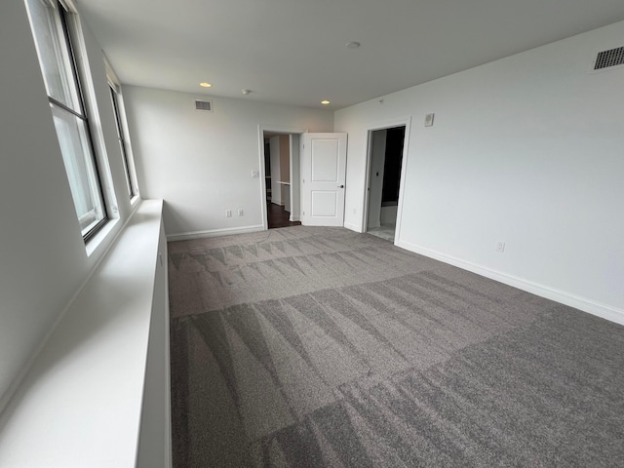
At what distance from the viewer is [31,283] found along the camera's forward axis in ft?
3.06

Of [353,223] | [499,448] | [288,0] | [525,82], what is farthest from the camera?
[353,223]

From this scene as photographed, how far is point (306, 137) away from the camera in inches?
212

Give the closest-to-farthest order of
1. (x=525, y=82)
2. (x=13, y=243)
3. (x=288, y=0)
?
(x=13, y=243) < (x=288, y=0) < (x=525, y=82)

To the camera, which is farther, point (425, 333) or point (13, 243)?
point (425, 333)

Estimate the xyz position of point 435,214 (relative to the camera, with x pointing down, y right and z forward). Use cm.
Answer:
(-30, 184, 381)

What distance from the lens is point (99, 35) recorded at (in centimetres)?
234

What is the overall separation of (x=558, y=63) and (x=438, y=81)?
1308 mm

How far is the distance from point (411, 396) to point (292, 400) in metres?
0.74

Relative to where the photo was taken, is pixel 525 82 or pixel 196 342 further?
pixel 525 82

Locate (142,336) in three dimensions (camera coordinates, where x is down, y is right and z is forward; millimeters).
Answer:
(417, -686, 1036)

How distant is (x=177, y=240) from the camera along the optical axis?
4680 millimetres

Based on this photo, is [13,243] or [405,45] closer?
[13,243]

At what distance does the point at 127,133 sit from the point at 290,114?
2844 mm

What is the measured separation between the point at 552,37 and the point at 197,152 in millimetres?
4773

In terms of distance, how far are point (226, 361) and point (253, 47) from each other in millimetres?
2876

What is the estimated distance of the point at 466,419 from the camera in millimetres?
1440

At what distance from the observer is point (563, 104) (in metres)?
2.48

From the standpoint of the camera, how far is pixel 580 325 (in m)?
2.30

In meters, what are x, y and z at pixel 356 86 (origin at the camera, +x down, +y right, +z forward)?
(-2.24, 0.67, 3.87)

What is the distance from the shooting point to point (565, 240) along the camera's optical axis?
102 inches

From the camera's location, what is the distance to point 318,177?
5566mm

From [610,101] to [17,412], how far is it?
4083 millimetres
